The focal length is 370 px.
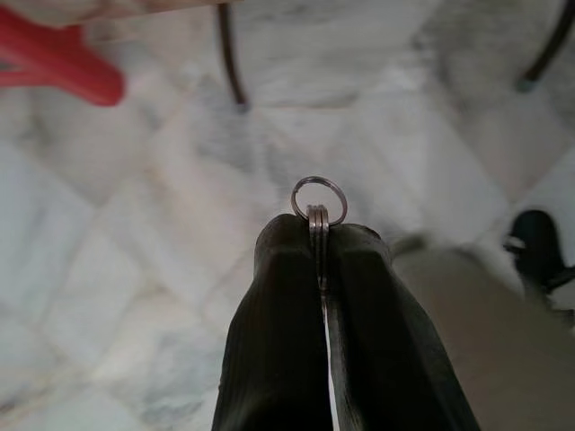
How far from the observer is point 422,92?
620mm

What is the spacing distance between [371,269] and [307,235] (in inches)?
0.87

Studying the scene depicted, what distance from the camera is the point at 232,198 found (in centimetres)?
67.4

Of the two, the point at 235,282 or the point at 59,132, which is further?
the point at 59,132

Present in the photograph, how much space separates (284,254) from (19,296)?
937 mm

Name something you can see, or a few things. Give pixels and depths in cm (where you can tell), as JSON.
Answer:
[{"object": "key ring", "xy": [318, 199]}, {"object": "marble floor", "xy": [135, 269], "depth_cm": 71.3}]

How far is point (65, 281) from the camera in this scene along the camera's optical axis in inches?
29.75

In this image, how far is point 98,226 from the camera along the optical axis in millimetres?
741

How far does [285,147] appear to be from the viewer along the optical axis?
65.4 centimetres

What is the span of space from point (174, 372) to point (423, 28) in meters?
0.778

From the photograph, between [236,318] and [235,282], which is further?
[235,282]

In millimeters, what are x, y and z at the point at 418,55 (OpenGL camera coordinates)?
(219, 272, -618)

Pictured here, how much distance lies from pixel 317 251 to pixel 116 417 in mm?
853

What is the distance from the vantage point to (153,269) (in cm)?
70.6

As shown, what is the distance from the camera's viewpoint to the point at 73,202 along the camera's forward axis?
0.770m

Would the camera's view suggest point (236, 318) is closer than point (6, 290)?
Yes

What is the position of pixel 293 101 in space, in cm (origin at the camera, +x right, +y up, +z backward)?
(0.6, 20.0, -64.7)

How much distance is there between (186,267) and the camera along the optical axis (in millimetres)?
694
